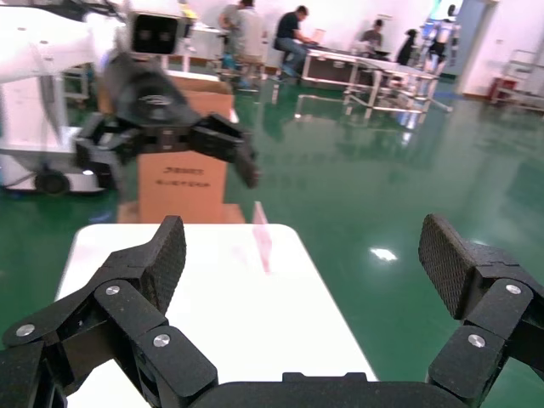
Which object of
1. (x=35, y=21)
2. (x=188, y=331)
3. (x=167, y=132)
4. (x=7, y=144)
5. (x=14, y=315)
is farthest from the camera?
(x=7, y=144)

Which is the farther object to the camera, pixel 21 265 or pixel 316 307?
pixel 21 265

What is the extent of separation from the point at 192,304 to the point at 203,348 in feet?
0.366

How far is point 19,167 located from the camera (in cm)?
220.6

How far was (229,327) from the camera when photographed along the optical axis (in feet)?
2.424

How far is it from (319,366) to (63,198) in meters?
2.161

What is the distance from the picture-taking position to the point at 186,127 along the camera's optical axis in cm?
34.5

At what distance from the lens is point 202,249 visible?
94.4 cm

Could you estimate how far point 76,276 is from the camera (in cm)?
81.4

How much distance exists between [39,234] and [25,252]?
15.2cm

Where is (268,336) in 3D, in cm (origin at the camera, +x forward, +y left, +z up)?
(72.9, 0.7, -26.1)

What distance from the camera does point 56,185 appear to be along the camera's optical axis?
7.465ft

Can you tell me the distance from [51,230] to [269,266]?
162.1 centimetres

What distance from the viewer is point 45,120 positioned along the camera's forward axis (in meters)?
2.118

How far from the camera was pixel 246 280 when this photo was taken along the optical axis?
33.91 inches

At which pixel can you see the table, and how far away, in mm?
[198, 305], 781 mm

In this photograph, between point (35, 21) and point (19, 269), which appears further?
point (19, 269)

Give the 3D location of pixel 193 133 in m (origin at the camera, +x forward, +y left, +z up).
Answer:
(0.353, 0.074, 0.066)
